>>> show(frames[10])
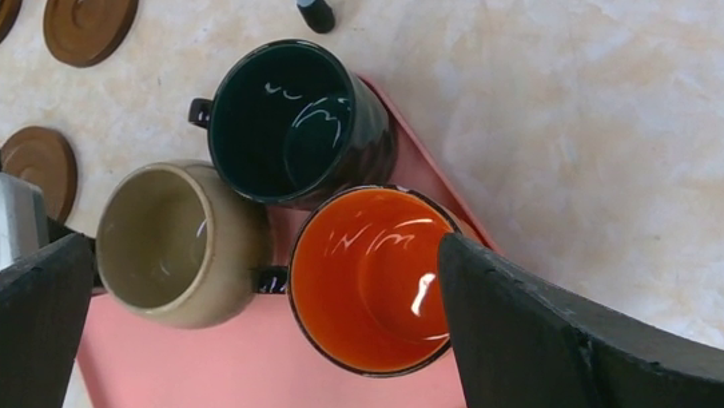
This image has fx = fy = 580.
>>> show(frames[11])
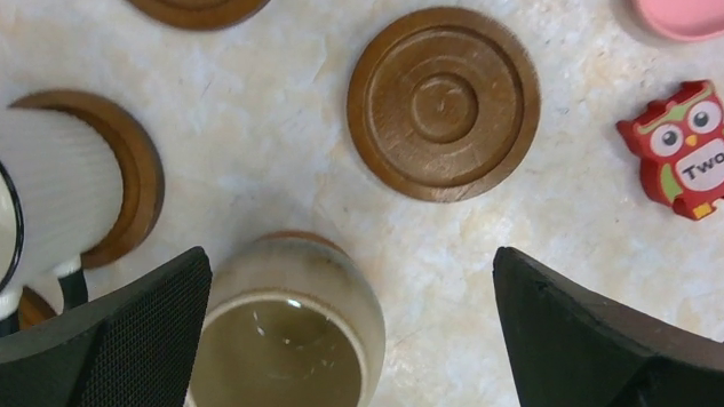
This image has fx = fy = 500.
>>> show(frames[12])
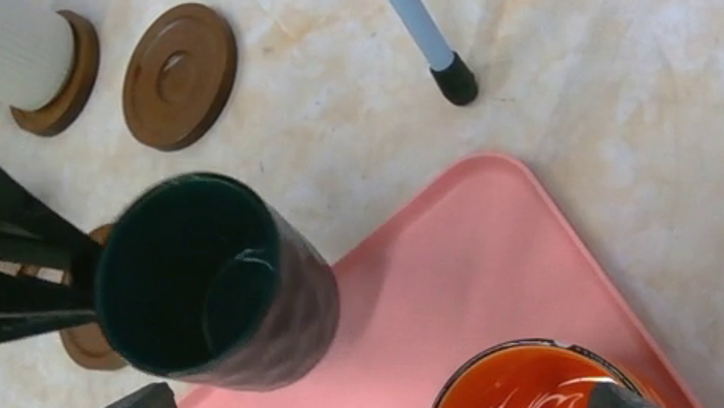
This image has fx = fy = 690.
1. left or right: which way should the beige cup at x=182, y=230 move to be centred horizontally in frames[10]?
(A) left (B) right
(B) right
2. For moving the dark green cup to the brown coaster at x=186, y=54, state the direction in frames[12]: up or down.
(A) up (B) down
(A) up
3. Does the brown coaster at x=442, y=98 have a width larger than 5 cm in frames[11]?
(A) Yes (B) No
(A) Yes
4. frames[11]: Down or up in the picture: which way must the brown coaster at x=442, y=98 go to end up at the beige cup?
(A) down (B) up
(A) down
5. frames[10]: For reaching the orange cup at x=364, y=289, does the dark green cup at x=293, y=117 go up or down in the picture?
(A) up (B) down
(B) down
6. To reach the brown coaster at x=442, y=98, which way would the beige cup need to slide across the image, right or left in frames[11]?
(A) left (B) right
(B) right
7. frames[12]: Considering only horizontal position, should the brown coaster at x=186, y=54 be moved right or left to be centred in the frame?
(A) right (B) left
(A) right
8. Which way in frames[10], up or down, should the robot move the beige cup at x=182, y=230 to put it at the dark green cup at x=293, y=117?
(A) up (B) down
(A) up
